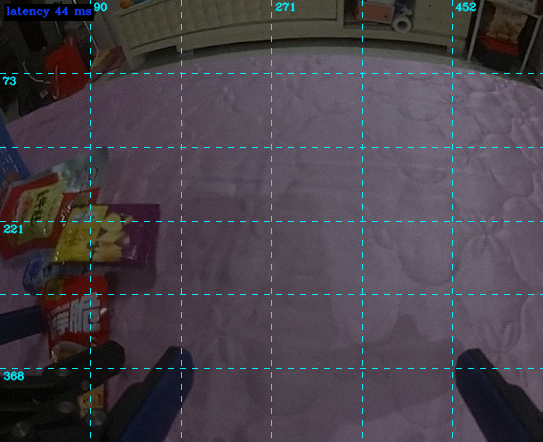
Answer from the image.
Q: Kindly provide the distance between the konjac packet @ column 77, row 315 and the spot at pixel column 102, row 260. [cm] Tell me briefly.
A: Straight line: 3.8 cm.
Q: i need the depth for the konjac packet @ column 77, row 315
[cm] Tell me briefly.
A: Estimated at 16.0 cm.
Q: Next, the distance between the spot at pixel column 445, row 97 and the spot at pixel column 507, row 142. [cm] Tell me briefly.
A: My estimate is 7.5 cm.
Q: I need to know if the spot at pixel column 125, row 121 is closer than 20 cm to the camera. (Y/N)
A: N.
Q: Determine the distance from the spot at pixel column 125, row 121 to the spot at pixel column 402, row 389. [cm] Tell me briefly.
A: approx 34.3 cm
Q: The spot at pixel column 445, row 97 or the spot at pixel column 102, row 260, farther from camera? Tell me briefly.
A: The spot at pixel column 445, row 97 is further away.
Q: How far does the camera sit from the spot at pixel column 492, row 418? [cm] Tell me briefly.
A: Roughly 6.1 cm.
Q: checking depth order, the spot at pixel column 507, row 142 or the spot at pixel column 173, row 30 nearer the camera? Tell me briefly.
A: The spot at pixel column 507, row 142 is closer to the camera.
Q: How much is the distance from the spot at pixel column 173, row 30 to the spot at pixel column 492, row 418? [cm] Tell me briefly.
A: approx 172.6 cm
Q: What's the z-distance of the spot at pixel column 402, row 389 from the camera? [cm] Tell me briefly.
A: About 12.3 cm.
